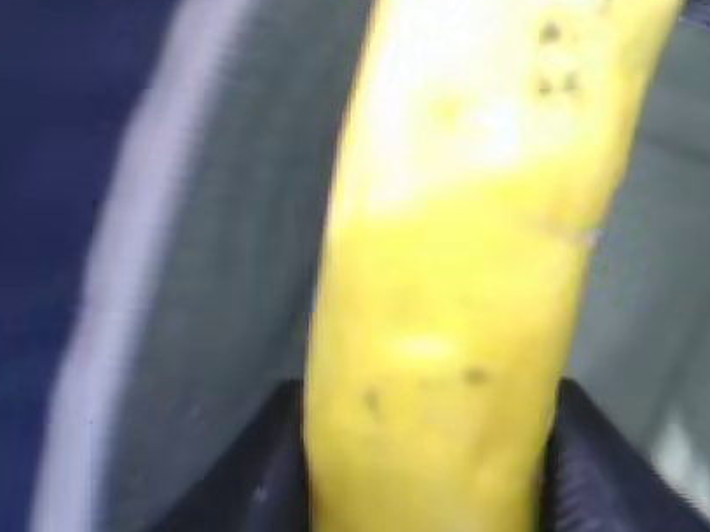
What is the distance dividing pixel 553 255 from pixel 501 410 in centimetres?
1.8

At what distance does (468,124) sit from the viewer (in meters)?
0.08

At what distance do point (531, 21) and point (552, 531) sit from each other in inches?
2.15

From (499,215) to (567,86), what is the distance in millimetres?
14

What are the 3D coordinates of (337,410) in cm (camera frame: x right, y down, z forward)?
(-0.2, 1.6, 9.4)

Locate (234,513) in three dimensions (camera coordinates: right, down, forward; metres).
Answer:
(-0.011, 0.024, 0.084)

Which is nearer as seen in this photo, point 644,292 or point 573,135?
point 573,135

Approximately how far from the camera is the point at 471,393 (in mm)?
89

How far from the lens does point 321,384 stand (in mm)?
95

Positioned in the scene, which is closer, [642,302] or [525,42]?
[525,42]

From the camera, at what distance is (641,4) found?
80mm

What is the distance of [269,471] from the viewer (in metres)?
0.09

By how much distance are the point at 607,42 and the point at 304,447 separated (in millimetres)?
54

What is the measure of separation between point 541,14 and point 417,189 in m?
0.02

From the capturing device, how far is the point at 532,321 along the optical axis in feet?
0.29

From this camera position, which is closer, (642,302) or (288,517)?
(288,517)

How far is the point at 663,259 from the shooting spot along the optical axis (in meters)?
0.26

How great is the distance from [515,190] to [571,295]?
15 mm

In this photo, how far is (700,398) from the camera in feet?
0.84

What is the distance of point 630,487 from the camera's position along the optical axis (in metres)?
0.09

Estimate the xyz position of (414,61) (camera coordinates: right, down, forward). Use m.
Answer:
(0.006, -0.020, 0.081)
